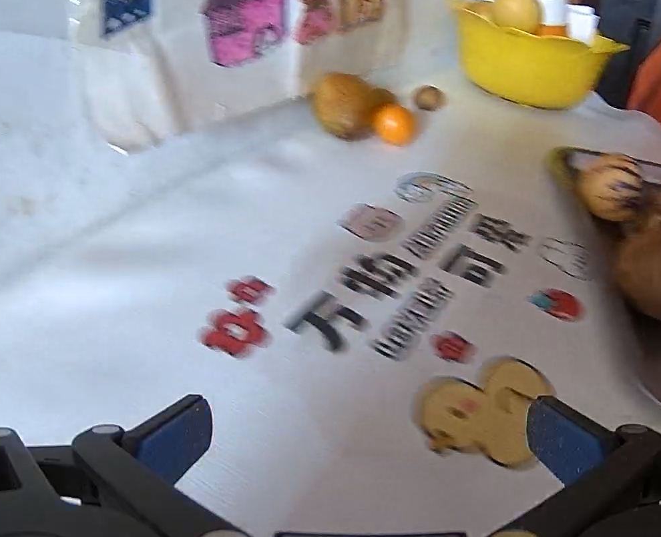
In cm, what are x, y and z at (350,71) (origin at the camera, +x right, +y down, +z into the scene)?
(1.6, -18.7, 44.2)

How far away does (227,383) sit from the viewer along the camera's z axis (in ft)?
0.692

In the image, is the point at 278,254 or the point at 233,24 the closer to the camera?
the point at 278,254

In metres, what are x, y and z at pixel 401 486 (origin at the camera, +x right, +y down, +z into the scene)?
(0.026, 0.084, 0.176)

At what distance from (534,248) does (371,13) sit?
278mm

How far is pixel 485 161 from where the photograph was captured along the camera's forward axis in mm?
400

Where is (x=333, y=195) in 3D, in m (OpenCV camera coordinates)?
(0.002, -0.051, 0.339)

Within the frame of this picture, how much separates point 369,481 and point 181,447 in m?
0.091

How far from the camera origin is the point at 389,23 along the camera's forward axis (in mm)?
461

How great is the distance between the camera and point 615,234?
324mm

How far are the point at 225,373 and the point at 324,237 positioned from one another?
11.6 centimetres

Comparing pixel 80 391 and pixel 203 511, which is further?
pixel 80 391

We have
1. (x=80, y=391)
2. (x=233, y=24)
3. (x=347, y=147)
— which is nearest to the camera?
(x=80, y=391)

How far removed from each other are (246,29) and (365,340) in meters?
0.237

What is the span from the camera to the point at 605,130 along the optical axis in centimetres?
49.7

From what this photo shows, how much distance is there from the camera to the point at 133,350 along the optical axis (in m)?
0.221

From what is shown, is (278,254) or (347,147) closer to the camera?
(278,254)

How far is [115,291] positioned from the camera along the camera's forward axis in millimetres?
250

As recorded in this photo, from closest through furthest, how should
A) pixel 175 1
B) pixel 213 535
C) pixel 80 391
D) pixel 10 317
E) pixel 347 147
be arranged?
pixel 213 535
pixel 80 391
pixel 10 317
pixel 175 1
pixel 347 147

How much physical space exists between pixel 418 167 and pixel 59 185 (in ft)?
0.863

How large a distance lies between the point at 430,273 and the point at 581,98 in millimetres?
390

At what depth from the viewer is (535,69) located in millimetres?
467

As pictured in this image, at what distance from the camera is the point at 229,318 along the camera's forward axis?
0.795 ft
